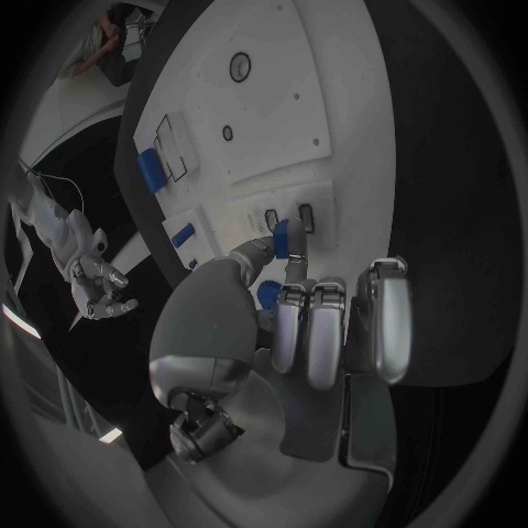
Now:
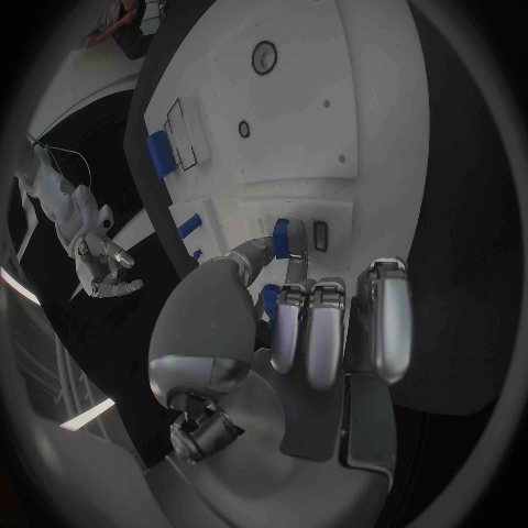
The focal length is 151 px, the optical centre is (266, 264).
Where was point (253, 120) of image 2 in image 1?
[235, 123]
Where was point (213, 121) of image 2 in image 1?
[200, 131]
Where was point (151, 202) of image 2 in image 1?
[144, 223]
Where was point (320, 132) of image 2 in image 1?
[294, 122]
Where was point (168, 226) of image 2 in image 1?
[162, 242]
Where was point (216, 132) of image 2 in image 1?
[202, 141]
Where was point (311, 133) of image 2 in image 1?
[286, 125]
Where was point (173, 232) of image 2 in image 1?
[167, 248]
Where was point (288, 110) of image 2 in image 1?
[265, 109]
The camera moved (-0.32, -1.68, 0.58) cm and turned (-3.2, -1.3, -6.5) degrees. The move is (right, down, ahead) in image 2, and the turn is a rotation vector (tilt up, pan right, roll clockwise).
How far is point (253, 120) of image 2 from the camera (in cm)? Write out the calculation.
In image 1: (235, 123)
Lens distortion: too large to triangulate
Depth ≈ 10.1 cm
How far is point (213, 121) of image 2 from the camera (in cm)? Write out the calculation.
In image 1: (200, 131)
Lens distortion: too large to triangulate
Depth ≈ 12.9 cm
